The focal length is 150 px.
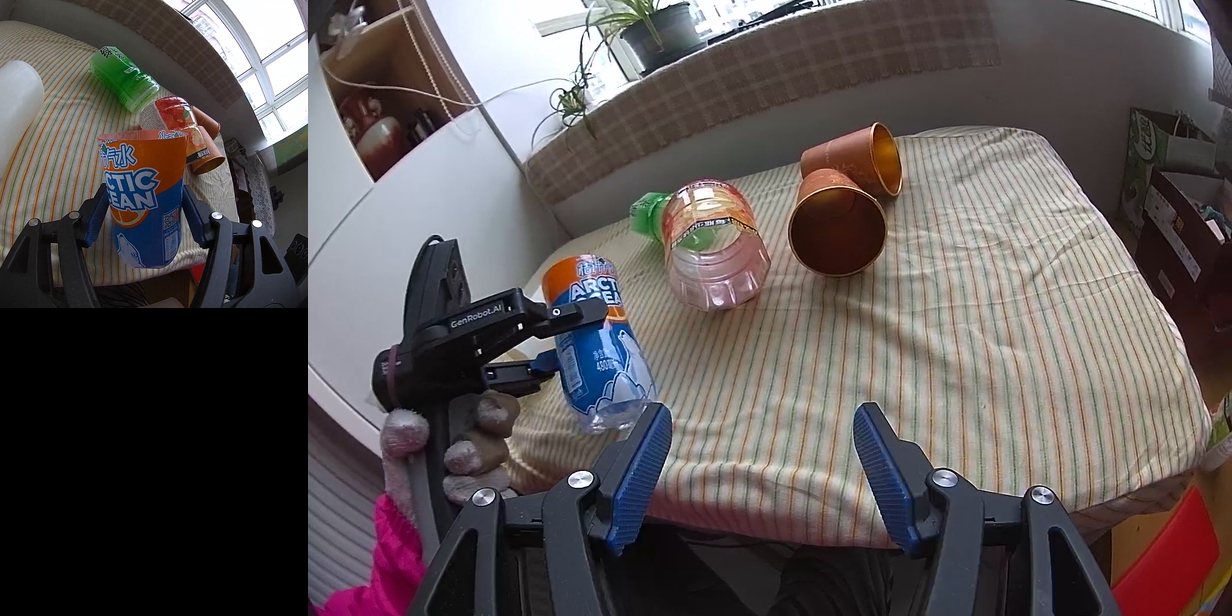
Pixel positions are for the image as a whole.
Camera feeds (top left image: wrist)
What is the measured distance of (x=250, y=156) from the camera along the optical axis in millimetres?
1033

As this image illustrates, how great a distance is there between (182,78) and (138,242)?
502 millimetres

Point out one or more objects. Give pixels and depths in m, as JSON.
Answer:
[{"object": "green cup", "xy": [123, 80], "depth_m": 0.191}, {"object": "orange-and-blue Arctic Ocean cup", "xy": [143, 196], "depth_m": 0.082}]

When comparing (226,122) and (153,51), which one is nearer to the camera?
(153,51)

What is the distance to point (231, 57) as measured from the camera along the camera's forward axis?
1.042 m

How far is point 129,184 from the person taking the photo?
8.1 cm

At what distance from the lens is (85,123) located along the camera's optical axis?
17.0cm

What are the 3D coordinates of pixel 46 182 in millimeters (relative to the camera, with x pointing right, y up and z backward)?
(-104, -29, -113)

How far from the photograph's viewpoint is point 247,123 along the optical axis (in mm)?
683

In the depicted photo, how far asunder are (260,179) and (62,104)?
1269 millimetres

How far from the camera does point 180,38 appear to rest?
329 mm

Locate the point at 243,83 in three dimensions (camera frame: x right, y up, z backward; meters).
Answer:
(1.010, 0.772, -1.267)

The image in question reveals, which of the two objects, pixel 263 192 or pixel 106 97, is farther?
pixel 263 192

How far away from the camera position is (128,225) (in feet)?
0.289

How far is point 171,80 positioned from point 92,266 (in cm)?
52.6

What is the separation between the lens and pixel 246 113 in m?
0.618

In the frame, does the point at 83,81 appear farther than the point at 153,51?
No

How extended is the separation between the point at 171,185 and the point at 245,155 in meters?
1.012
